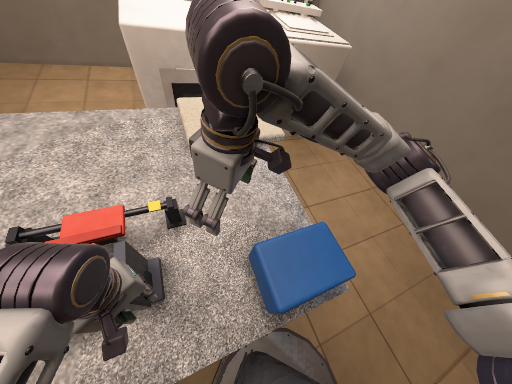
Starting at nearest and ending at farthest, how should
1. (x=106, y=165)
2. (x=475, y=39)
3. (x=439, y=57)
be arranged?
1. (x=106, y=165)
2. (x=475, y=39)
3. (x=439, y=57)

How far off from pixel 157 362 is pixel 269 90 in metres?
0.603

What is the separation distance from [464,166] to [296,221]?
1.706 meters

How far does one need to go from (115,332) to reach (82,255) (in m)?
0.143

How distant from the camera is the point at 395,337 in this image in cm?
123.1

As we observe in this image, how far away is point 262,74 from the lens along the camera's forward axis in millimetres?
132

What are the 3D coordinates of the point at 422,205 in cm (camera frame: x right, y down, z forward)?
(28.9, 2.3, 31.4)

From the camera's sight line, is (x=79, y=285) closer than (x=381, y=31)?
Yes

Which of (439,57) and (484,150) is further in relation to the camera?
(439,57)

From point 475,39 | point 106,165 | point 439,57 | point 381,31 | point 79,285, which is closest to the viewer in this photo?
point 79,285

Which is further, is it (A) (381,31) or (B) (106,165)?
(A) (381,31)

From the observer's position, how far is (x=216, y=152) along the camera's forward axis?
199 millimetres

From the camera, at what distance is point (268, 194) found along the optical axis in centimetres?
75.4

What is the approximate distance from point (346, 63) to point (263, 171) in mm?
2245

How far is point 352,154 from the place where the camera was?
0.289 m

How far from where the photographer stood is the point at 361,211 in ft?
5.904

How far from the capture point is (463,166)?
4.761 feet

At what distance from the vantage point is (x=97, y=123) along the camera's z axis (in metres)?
0.792

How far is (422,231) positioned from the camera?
30.6cm

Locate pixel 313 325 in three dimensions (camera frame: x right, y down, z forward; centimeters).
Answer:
(37.4, 86.8, 117.9)

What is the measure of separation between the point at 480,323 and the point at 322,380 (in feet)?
3.072

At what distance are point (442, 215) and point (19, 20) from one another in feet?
11.706

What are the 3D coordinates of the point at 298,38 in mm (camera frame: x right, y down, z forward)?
(326, -1177, 1390)
